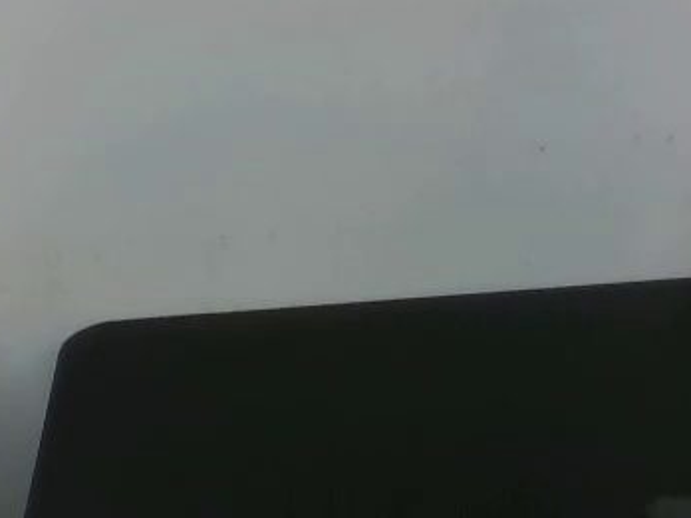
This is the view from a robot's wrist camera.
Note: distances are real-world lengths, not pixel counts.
The distance from the spot at (445, 384) to the spot at (690, 417) is 5 in.
The 3D distance between the spot at (398, 463) and the spot at (320, 495) comes to 2 in.
Seen from the camera, the spot at (312, 141) lies at a depth of 27 in.
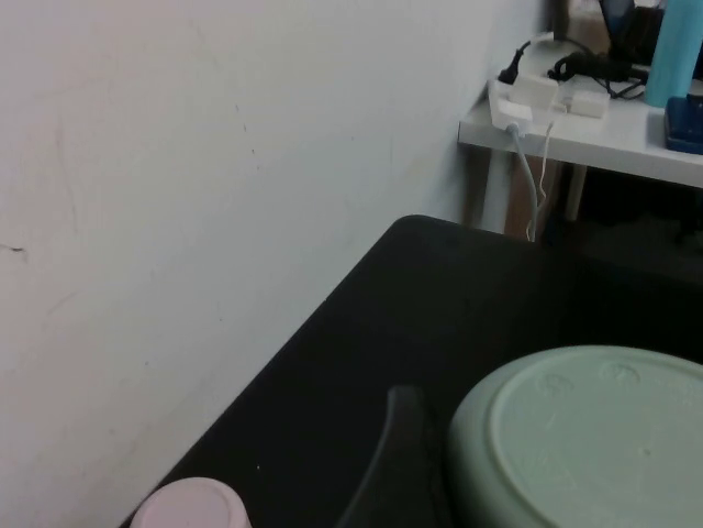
The distance from the spot at (562, 147) to the spot at (676, 97) is 8 in.
The 3D distance between the spot at (624, 32) and the spot at (533, 142) comes to 11 in.
Seen from the camera, the spot at (568, 150) lies at a depth of 36 in.
